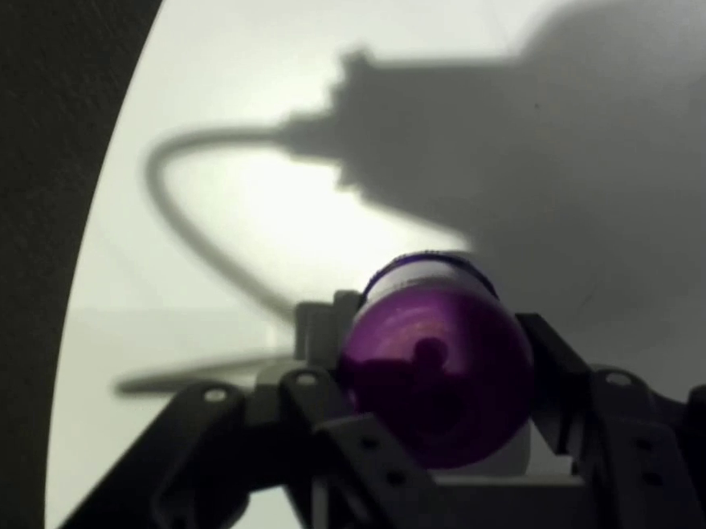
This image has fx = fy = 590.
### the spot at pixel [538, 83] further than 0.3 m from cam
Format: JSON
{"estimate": false}

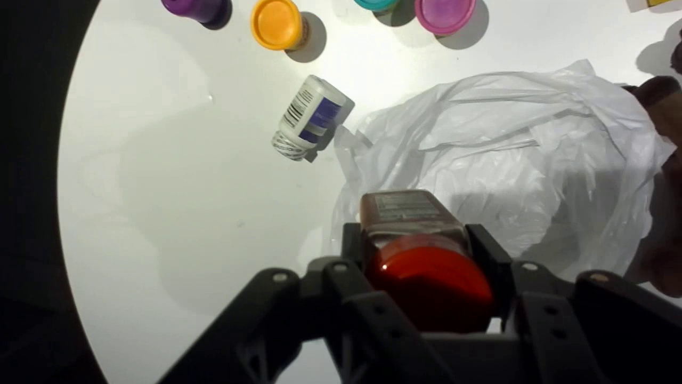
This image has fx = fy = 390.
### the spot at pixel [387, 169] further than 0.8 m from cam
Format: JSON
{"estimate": false}

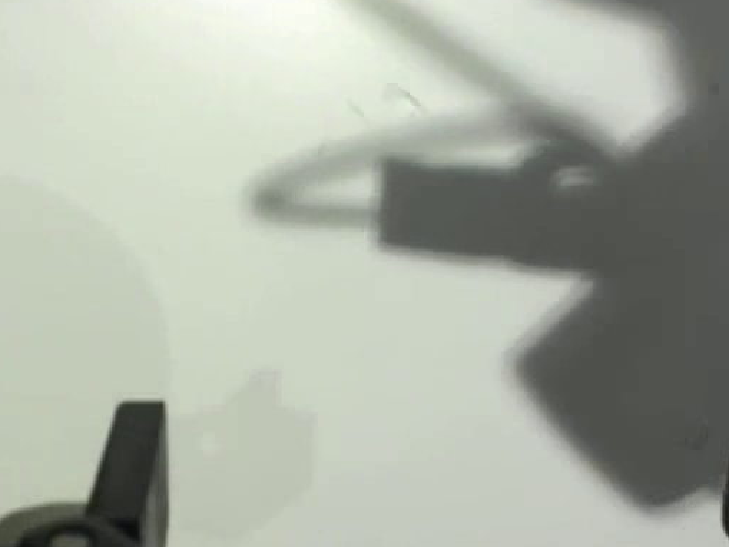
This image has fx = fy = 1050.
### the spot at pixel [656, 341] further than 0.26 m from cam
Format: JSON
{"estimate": true}

